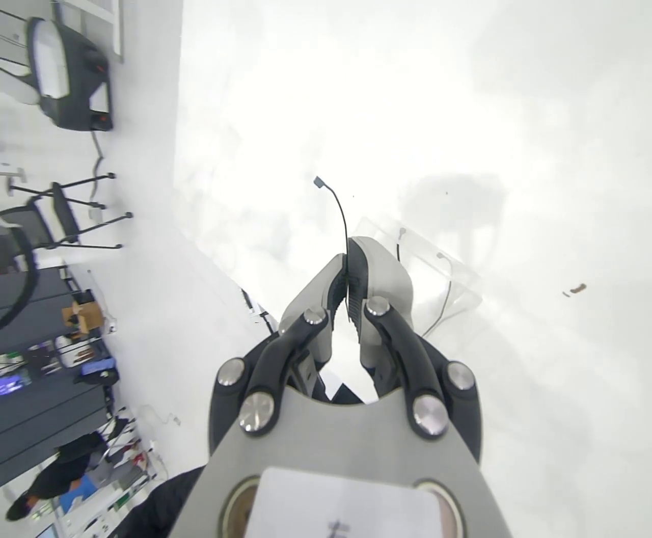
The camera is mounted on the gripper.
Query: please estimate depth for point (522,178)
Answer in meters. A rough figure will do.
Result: Around 0.14 meters
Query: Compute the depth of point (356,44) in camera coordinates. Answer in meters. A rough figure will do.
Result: Around 0.18 meters
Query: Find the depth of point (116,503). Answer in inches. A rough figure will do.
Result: Around 135 inches
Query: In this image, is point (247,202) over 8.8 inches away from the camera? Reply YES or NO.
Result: YES
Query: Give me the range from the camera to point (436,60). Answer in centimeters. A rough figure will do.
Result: Around 15 centimeters
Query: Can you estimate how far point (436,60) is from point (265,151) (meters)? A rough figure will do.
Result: Around 0.18 meters
